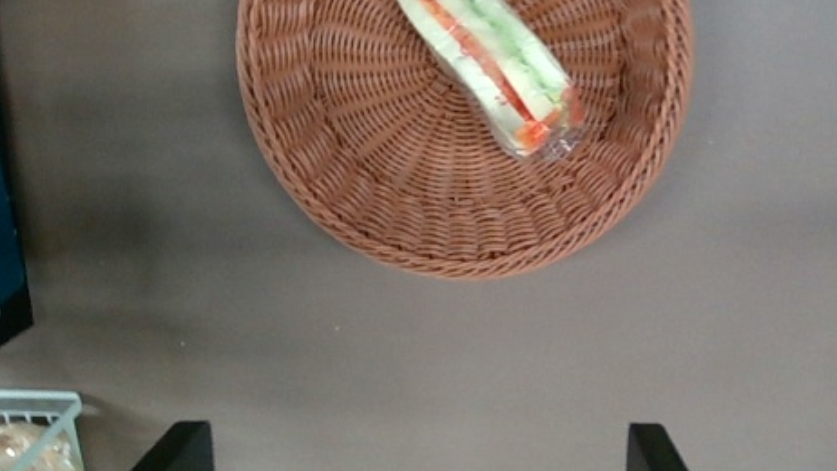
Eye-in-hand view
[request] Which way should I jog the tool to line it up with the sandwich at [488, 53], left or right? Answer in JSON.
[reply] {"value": "right"}
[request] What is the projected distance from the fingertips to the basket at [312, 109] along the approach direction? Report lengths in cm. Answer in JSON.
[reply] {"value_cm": 35.9}
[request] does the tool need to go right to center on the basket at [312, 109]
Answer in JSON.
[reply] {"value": false}
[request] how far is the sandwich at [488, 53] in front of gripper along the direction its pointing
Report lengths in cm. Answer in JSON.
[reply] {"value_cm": 26.3}
